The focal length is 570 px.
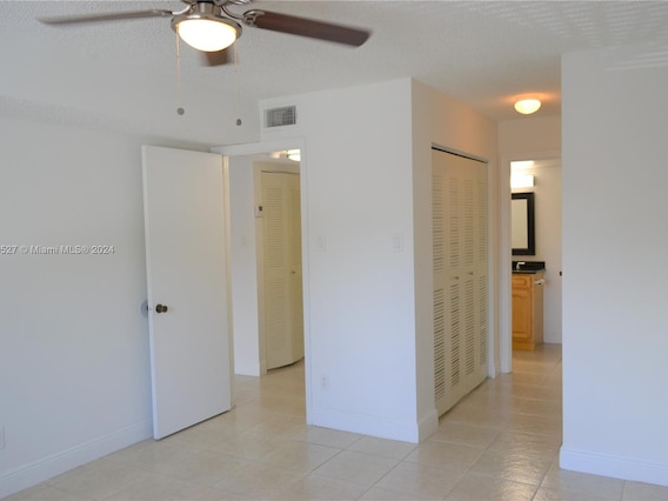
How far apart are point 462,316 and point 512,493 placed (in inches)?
72.9

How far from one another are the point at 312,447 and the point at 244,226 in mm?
2471

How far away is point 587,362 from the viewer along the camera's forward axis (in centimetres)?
332

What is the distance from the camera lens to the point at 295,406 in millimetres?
4660

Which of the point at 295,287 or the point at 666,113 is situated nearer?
the point at 666,113

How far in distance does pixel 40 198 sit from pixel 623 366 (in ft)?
11.4

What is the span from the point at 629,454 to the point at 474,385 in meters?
1.86

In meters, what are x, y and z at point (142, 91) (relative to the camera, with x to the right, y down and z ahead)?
(-1.18, -0.98, 3.56)

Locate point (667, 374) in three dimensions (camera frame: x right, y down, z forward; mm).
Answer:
(1819, 677, 3110)

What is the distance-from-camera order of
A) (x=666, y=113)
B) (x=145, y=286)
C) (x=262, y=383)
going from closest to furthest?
(x=666, y=113)
(x=145, y=286)
(x=262, y=383)

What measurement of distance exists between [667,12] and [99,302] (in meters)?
3.52

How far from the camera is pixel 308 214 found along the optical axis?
4186mm

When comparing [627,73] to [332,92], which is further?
[332,92]

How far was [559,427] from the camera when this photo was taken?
13.2ft

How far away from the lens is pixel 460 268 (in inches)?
184

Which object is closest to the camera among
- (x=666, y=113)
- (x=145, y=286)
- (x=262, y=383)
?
(x=666, y=113)

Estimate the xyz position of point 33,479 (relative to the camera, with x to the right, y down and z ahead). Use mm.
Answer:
(-1716, 1307, 3293)

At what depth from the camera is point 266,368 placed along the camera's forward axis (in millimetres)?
5691

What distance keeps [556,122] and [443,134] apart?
1596 millimetres

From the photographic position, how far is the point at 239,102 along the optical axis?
4.23m

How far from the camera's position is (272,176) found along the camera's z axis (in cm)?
569

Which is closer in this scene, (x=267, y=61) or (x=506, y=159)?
(x=267, y=61)

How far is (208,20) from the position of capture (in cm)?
198
